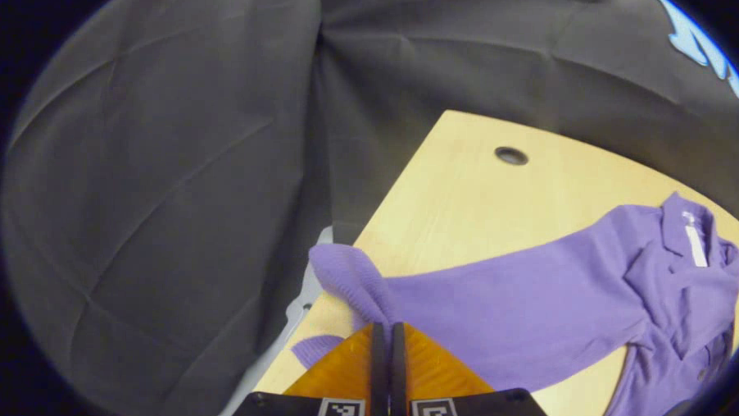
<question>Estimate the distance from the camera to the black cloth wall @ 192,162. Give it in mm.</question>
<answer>487</answer>
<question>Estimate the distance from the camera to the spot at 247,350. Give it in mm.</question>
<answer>667</answer>
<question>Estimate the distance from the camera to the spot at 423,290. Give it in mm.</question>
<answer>214</answer>
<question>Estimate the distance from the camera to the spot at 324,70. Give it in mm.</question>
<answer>767</answer>
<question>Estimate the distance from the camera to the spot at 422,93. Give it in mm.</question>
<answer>646</answer>
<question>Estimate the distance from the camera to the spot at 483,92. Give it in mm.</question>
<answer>541</answer>
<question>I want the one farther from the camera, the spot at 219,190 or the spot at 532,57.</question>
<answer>spot at 219,190</answer>
